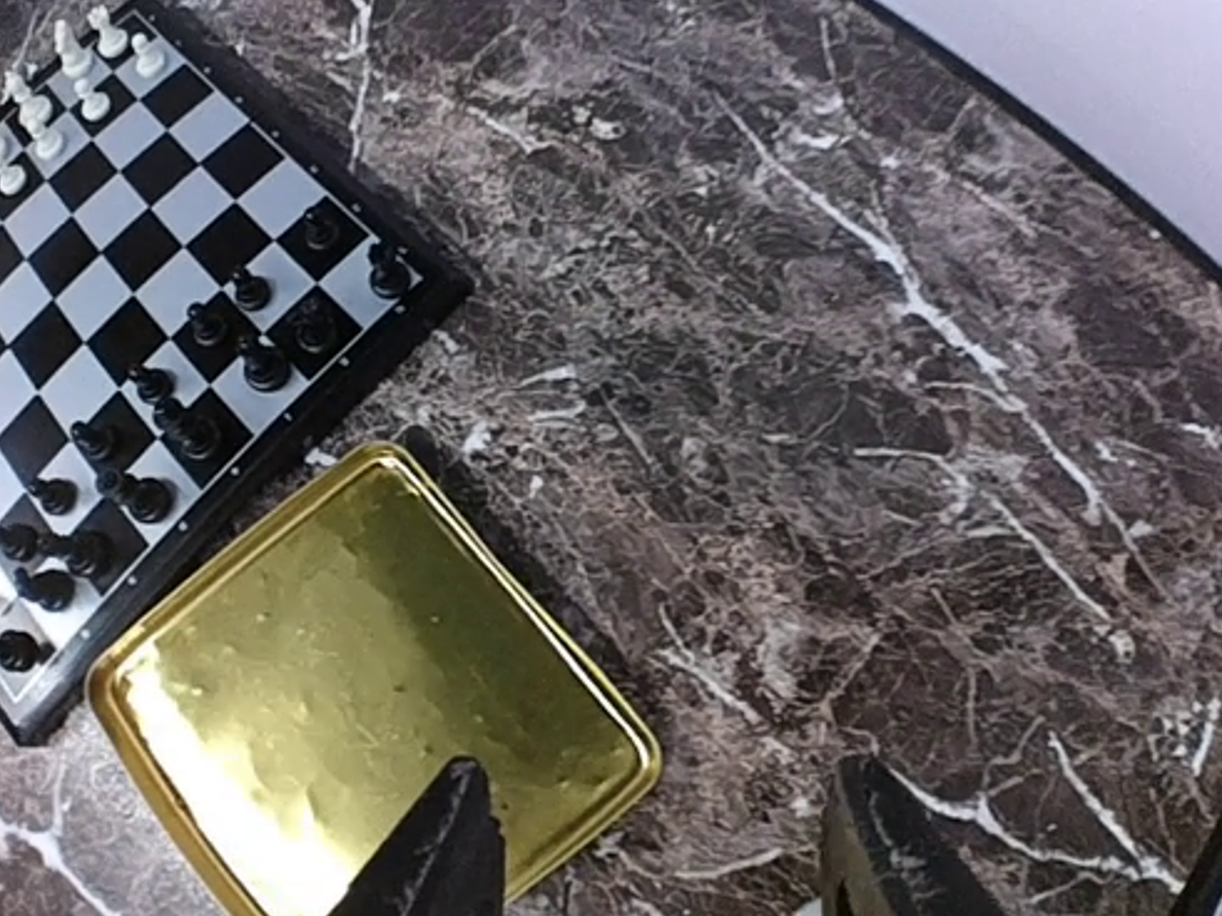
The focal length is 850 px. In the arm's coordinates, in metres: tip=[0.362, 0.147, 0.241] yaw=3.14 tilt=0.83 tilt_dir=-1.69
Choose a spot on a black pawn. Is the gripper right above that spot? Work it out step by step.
Black pawn: at (391, 277)
Where the gripper would land: (589, 721)
Error right in the picture ≈ -0.086 m
Error up in the picture ≈ 0.174 m
Picture right, in the arm's axes = (cos(yaw), sin(yaw)) = (cos(3.14), sin(3.14)) = (-1.000, 0.002)
Picture up, in the arm's axes = (-sin(yaw), cos(yaw)) = (-0.002, -1.000)
Move = error right · picture right + error up · picture up = -0.086 · (-1.000, 0.002) + 0.174 · (-0.002, -1.000) = (0.086, -0.174) m
New position = tip + move = (0.362, 0.147) + (0.086, -0.174) = (0.448, -0.027) m
Distance to move = √(0.086² + (-0.174)²) = 0.194 m
Lined up (within 0.02 m)? 0.194 ≥ 0.02, so no
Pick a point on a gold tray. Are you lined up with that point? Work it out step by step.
Gold tray: at (352, 648)
Where the gripper would land: (589, 721)
Error right in the picture ≈ -0.093 m
Error up in the picture ≈ 0.024 m
Picture right, in the arm's axes = (cos(yaw), sin(yaw)) = (cos(3.14), sin(3.14)) = (-1.000, 0.002)
Picture up, in the arm's axes = (-sin(yaw), cos(yaw)) = (-0.002, -1.000)
Move = error right · picture right + error up · picture up = -0.093 · (-1.000, 0.002) + 0.024 · (-0.002, -1.000) = (0.093, -0.024) m
New position = tip + move = (0.362, 0.147) + (0.093, -0.024) = (0.455, 0.123) m
Distance to move = √(0.093² + (-0.024)²) = 0.096 m
Lined up (within 0.02 m)? 0.096 ≥ 0.02, so no
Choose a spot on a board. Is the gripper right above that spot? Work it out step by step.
Board: at (197, 175)
Where the gripper would land: (589, 721)
Error right in the picture ≈ -0.192 m
Error up in the picture ≈ 0.228 m
Picture right, in the arm's axes = (cos(yaw), sin(yaw)) = (cos(3.14), sin(3.14)) = (-1.000, 0.002)
Picture up, in the arm's axes = (-sin(yaw), cos(yaw)) = (-0.002, -1.000)
Move = error right · picture right + error up · picture up = -0.192 · (-1.000, 0.002) + 0.228 · (-0.002, -1.000) = (0.192, -0.228) m
New position = tip + move = (0.362, 0.147) + (0.192, -0.228) = (0.554, -0.081) m
Distance to move = √(0.192² + (-0.228)²) = 0.298 m
Lined up (within 0.02 m)? 0.298 ≥ 0.02, so no
